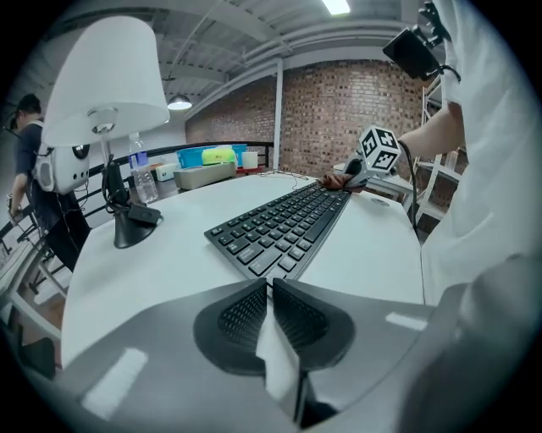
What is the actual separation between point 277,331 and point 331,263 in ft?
0.330

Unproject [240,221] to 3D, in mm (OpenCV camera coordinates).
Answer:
(-45, 9, 189)

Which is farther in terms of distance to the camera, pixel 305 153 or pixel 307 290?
pixel 305 153

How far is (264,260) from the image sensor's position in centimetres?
12.9

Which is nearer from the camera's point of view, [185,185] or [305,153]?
[185,185]

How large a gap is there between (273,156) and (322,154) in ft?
2.943

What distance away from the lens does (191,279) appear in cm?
12.1

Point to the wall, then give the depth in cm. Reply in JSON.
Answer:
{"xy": [346, 109], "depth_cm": 132.5}

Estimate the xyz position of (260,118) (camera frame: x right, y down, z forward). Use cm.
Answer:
(-21.2, -200.8, 226.2)

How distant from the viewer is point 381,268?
0.432ft

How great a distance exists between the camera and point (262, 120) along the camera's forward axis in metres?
2.241

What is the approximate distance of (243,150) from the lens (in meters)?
0.739

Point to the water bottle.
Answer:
[142,172]

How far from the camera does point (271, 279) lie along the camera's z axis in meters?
0.119

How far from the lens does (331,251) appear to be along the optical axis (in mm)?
164

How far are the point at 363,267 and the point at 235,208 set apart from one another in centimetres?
25.1

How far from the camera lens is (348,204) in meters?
0.310

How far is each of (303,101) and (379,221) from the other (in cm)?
234.5

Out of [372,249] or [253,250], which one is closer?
[253,250]
